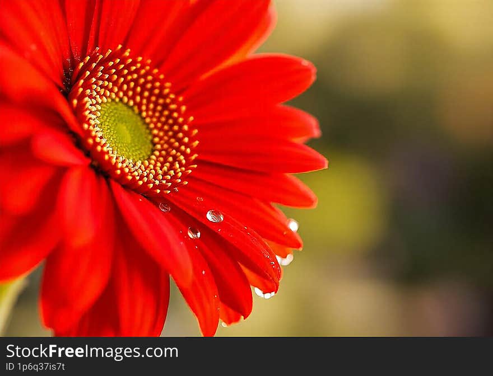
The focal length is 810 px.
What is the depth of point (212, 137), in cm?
17.2
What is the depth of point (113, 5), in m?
0.15
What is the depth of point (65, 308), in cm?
13.0
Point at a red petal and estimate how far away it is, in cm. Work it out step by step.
Location: (81, 259)
Opposite edges: (61, 330), (98, 177)
Span in pixels = √((98 − 61)² + (330 − 177)²) = 157 px
Actual span ≈ 2.6 cm
Distance = focal length × actual span / span in pixels = 810 × 2.6 / 157 = 13.4 cm
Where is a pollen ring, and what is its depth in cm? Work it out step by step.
Location: (133, 122)
Opposite edges: (89, 55), (176, 189)
Span in pixels = √((176 − 89)² + (189 − 55)²) = 160 px
Actual span ≈ 3.4 cm
Distance = focal length × actual span / span in pixels = 810 × 3.4 / 160 = 17.2 cm
